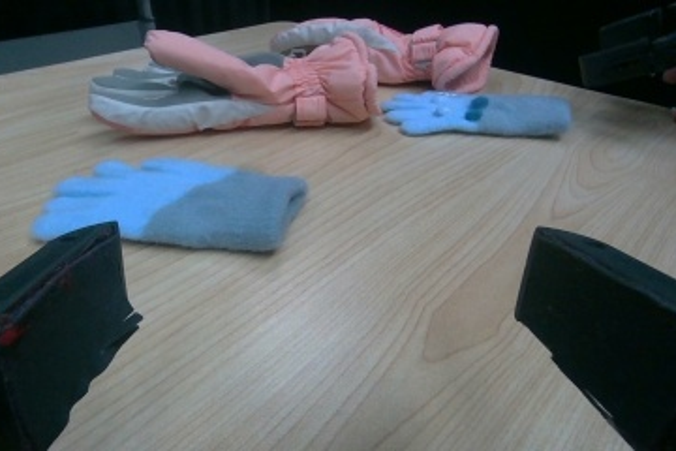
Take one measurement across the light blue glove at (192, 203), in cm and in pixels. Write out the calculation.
Physical size ≈ 13.4 cm
Edges: (55, 196), (299, 209)
Apparent size = √((299 - 55)² + (209 - 196)²) = 244 px
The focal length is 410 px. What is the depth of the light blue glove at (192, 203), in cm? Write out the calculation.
Distance = focal length · physical size / apparent size = 410 · 13.4 / 244 = 22.5 cm
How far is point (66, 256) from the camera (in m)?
0.072
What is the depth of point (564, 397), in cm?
13.6
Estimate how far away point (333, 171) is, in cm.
25.6
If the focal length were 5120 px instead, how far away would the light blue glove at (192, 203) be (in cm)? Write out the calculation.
Distance = focal length · physical size / apparent size = 5120 · 13.4 / 244 = 281.2 cm
